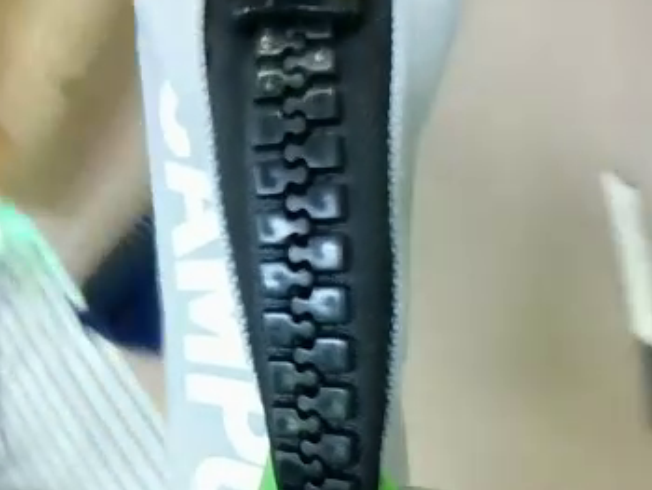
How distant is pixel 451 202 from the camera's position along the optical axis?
1.313 feet

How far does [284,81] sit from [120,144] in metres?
0.47

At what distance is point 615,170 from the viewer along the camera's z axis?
1.163ft

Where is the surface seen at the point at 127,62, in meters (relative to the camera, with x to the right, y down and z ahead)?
(-0.150, -0.142, 0.492)

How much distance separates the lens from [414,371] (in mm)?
406

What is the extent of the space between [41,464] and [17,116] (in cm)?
44.8

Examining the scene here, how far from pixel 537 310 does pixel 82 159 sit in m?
0.36

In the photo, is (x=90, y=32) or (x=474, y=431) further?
(x=90, y=32)

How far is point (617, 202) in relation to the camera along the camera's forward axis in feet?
1.16

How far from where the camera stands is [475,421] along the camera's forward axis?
15.13 inches

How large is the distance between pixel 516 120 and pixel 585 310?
0.12 m

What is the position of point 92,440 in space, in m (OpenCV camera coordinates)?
(-0.272, 0.227, 0.735)

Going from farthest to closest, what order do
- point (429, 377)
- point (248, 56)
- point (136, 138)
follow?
point (136, 138) → point (429, 377) → point (248, 56)

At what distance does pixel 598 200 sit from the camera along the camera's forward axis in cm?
35.8

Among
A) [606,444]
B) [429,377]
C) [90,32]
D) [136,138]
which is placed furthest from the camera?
[136,138]

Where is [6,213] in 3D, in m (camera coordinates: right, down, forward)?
(-0.414, -0.046, 0.813)

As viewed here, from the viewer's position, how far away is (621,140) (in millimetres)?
354

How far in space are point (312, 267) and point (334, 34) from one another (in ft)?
0.11

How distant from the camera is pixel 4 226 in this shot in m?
0.82

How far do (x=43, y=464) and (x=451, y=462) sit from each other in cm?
60.0

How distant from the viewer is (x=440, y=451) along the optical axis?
1.290 ft

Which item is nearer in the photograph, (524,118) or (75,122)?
(524,118)

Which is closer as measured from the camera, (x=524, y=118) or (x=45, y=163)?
(x=524, y=118)
